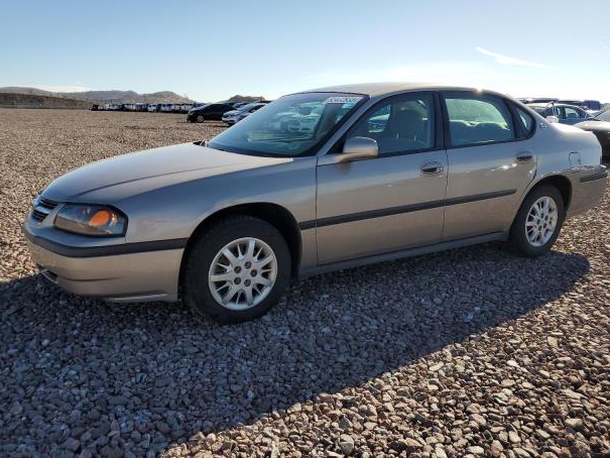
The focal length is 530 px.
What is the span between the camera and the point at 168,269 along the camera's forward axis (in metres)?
3.26

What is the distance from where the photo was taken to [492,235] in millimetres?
4758

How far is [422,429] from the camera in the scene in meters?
2.53

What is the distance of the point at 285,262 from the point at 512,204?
2.30m

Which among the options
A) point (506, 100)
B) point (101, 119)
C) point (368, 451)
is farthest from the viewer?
point (101, 119)

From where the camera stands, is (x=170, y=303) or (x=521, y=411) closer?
(x=521, y=411)

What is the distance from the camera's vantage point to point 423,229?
13.8 feet

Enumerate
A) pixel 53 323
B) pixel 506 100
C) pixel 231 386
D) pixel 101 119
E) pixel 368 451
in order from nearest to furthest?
pixel 368 451 < pixel 231 386 < pixel 53 323 < pixel 506 100 < pixel 101 119

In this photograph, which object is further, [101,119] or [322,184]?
[101,119]

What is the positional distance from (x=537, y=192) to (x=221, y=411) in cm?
365

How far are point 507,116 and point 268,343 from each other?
306 cm

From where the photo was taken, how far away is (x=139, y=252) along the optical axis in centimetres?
316

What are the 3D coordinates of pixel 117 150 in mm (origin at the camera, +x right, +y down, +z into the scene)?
(-4755, -1981, 13332)

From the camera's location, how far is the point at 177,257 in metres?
3.26

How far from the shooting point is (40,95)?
57.7 m

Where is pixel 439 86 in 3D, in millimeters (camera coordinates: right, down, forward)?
(1136, -1209, 4474)

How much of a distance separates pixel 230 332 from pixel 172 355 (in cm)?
43

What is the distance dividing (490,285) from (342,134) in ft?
5.88

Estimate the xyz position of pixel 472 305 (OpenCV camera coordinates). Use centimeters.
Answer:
(126, 57, 399)

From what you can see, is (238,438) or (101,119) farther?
(101,119)

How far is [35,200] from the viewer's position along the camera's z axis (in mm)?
3696

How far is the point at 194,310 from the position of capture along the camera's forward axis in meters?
3.49

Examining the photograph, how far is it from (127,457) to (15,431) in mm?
588
